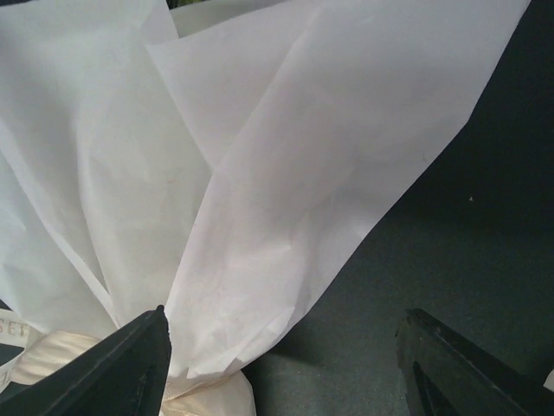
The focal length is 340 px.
fingertip distance (the paper near (127, 173))	111 mm
Aim at the cream ribbon near (47, 353) image vertical direction	Down
measured depth of the cream ribbon near (47, 353)	138 mm
the cream ribbon near (47, 353) left-right relation to gripper	Left
